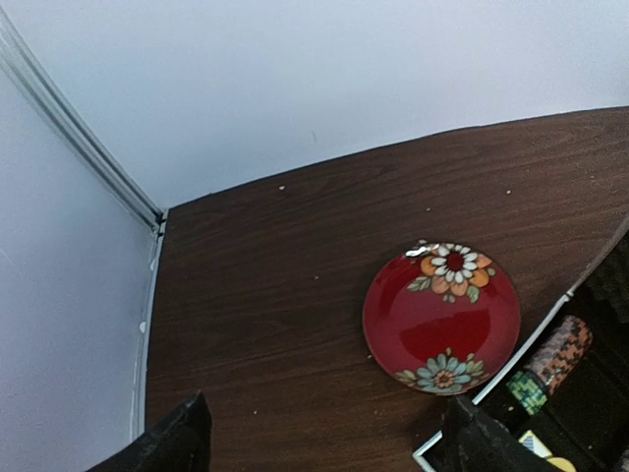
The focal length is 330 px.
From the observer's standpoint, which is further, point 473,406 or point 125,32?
point 125,32

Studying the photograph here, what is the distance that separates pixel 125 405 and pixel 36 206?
0.916 ft

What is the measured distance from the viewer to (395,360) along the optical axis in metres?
0.289

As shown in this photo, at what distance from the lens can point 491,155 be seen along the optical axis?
0.410 m

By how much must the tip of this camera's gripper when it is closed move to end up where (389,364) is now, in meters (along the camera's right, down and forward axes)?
(0.059, 0.054, 0.193)

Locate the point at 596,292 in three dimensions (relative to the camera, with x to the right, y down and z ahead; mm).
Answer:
(253, 42, 234)

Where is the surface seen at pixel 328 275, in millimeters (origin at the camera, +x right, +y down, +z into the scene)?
(6, 33, 373)

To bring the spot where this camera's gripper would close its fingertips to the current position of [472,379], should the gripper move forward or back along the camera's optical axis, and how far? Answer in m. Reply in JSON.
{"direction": "forward", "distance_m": 0.170}

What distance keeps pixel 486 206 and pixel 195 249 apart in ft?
1.290

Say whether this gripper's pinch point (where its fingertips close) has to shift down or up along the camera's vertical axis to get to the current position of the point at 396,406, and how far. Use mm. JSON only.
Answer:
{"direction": "down", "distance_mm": 95}

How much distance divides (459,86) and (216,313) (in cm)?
43.8

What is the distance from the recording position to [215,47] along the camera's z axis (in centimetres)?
32.4

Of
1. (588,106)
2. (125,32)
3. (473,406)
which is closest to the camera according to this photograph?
(473,406)

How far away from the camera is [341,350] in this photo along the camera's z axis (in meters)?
0.322

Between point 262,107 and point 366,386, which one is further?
point 262,107

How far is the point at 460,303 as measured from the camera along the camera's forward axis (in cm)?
31.0

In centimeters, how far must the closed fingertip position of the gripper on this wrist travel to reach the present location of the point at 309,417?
22.8

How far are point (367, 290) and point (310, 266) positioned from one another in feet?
0.245

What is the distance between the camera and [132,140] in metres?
0.405

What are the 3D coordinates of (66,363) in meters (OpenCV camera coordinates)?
(-0.295, 0.133, 0.285)

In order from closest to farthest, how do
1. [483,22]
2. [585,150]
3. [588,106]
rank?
1. [483,22]
2. [585,150]
3. [588,106]

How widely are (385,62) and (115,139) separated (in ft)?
1.265

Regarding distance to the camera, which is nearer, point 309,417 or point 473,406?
point 473,406

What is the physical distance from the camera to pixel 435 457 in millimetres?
226

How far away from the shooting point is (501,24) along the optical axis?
318 mm

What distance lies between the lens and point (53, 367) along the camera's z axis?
26.6 centimetres

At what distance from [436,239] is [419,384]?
16.7cm
